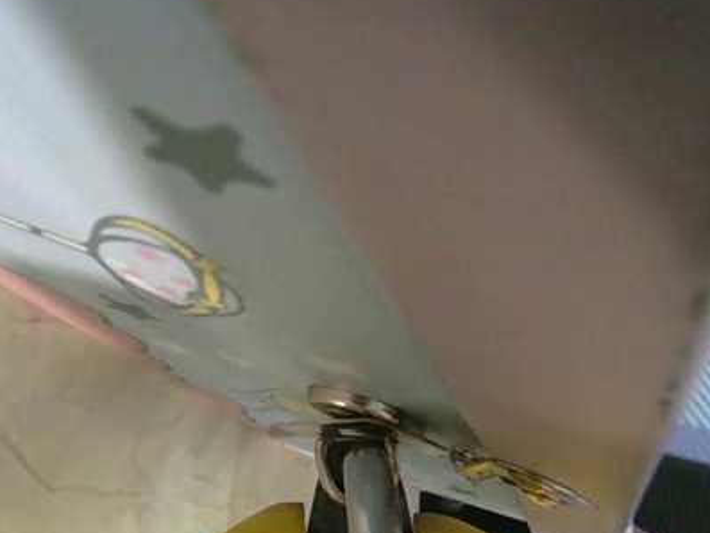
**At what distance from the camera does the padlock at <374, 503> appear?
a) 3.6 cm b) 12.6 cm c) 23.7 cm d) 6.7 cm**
d

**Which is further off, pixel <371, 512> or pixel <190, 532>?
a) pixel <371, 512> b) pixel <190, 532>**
b

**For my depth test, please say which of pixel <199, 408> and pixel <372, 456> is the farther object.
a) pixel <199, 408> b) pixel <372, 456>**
a

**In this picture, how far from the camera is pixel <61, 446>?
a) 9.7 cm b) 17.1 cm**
a

